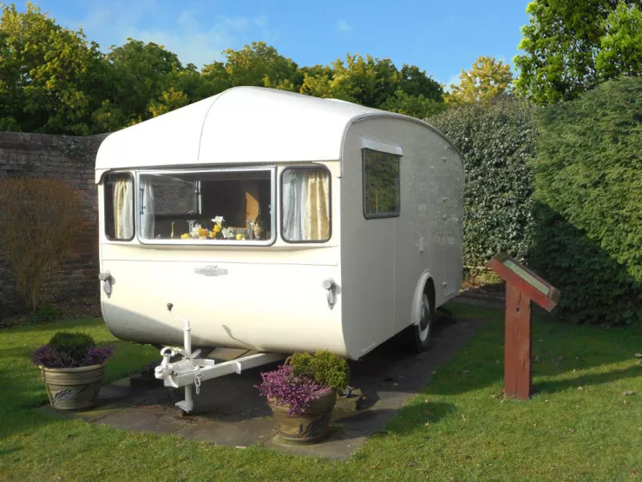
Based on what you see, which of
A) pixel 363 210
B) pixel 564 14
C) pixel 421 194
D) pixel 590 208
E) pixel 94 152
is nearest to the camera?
pixel 363 210

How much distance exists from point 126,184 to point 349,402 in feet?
9.61

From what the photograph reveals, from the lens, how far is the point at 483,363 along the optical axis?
7293mm

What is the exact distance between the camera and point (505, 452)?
4.73m

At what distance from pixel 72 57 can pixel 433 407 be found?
16.1 m

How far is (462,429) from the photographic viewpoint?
521 cm

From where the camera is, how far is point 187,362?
543 centimetres

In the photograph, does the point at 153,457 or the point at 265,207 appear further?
the point at 265,207

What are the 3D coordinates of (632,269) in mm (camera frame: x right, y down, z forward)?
(4171, 383, 8641)

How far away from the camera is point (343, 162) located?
211 inches

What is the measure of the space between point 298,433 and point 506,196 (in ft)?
27.4

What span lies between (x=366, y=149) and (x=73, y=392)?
338 cm

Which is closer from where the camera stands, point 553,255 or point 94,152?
point 553,255

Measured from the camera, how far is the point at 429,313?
814 cm

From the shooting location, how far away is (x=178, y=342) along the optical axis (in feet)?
20.0

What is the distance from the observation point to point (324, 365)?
5.08 meters

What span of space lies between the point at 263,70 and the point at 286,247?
21386 mm

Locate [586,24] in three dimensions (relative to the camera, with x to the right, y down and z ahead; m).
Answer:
(5.51, -4.48, 13.39)

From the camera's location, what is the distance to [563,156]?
9.21m

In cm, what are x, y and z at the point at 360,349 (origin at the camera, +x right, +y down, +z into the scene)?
(35, 95, 566)

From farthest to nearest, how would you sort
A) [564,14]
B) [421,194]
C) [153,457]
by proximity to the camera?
[564,14] → [421,194] → [153,457]

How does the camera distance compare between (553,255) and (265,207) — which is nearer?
(265,207)

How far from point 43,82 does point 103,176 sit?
45.7 feet
